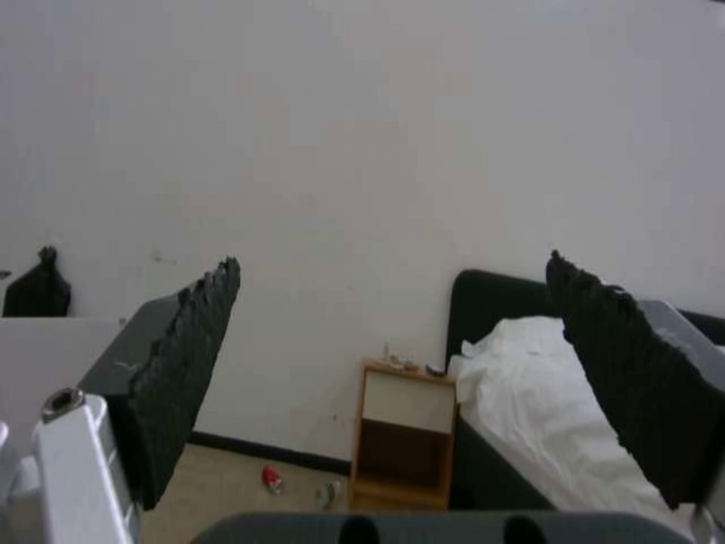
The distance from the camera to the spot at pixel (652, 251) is 6 feet.
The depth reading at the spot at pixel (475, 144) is 6 feet.
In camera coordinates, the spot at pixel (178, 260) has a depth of 6 feet.
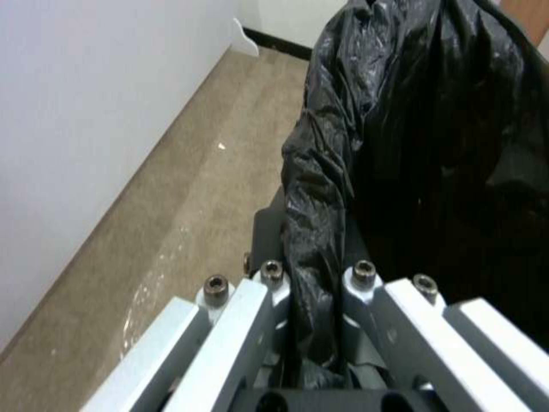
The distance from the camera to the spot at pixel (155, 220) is 2 feet.
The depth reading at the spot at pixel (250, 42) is 4 feet.
